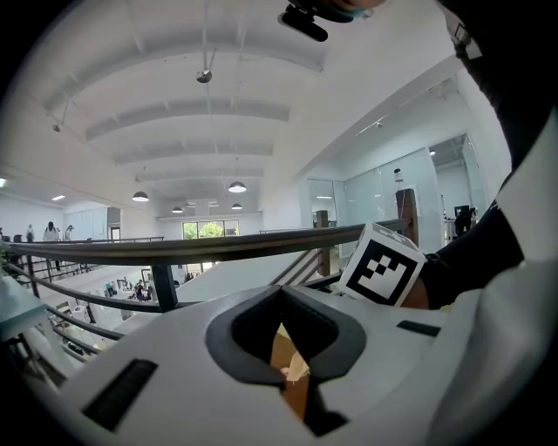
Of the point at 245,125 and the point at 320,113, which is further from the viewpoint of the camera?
the point at 245,125

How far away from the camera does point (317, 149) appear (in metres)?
1.935

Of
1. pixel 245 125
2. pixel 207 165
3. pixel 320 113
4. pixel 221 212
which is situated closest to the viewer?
pixel 320 113

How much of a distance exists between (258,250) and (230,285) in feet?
5.510

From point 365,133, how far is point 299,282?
3836mm

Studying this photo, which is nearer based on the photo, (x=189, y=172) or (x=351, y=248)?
(x=351, y=248)

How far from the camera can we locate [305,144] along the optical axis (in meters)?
2.240

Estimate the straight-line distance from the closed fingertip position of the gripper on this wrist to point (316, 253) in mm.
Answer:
2220

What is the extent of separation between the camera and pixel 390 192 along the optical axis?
249.5 centimetres

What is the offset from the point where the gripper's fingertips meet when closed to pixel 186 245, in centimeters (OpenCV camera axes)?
(-29.5, 1.5, 24.0)

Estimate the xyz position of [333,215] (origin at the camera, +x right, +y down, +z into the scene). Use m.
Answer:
(1.631, -0.226, 3.893)

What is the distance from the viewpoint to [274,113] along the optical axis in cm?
258.9

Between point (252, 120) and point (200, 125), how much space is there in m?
1.285

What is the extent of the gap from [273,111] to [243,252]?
3469mm

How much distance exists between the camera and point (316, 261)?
2.193m

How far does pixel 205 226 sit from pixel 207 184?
2.050 metres

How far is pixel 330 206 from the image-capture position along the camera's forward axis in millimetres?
3861

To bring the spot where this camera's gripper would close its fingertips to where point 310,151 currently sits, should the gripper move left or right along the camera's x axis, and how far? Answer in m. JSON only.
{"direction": "right", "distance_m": 0.523}

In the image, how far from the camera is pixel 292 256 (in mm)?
2088

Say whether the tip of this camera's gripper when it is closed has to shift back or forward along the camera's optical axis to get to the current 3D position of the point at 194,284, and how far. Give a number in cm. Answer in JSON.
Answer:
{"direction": "forward", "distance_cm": 149.4}

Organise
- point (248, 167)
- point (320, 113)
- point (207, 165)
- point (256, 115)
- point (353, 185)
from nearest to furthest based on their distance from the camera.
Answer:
1. point (320, 113)
2. point (256, 115)
3. point (353, 185)
4. point (207, 165)
5. point (248, 167)

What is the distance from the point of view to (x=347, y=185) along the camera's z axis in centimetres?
370.1

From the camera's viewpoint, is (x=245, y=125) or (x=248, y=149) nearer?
(x=245, y=125)

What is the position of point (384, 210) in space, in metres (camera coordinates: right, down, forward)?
(2.490, -0.303, 2.694)

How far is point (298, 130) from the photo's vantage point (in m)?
2.411

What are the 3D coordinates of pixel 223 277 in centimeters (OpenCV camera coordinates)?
(-82.0, 79.0, 174.3)

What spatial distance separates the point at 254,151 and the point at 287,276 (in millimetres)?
3775
